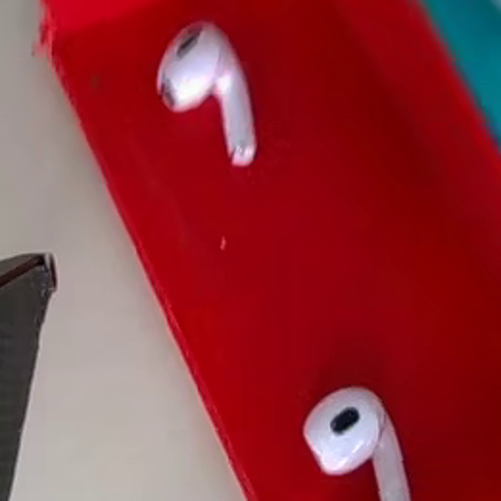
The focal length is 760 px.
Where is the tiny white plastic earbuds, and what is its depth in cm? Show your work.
Location: (215, 85)
Edges: (168, 46), (254, 121)
Size in the image = √((254 - 168)² + (121 - 46)²) = 114 px
True size ≈ 2.9 cm
Distance from the camera = focal length · true size / size in the image = 760 · 2.9 / 114 = 19.3 cm
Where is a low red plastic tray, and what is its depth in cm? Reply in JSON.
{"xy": [252, 254], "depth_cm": 19.6}
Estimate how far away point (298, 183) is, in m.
0.203
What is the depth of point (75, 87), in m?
0.202
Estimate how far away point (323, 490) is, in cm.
18.0
